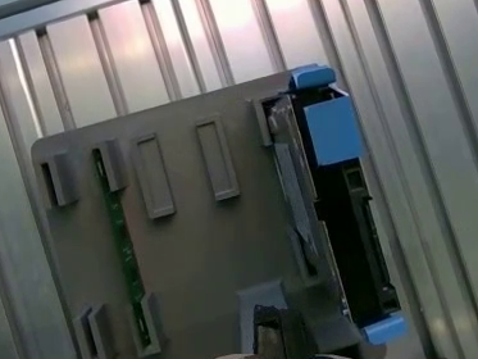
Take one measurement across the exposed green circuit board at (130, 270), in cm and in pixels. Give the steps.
Real size ≈ 13.3 cm
Edge pixels: (99, 150), (149, 344)
Size in pixels = sqrt((149 - 99)^2 + (344 - 150)^2) = 200 px
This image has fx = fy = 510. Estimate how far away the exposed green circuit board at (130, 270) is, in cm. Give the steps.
Depth = focal length * real size / size in pixels = 510 * 13.3 / 200 = 33.9 cm
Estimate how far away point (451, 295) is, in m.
0.37
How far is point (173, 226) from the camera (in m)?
0.36
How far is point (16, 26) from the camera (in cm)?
37.1
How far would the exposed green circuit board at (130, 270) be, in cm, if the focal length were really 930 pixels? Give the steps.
Depth = focal length * real size / size in pixels = 930 * 13.3 / 200 = 61.8 cm
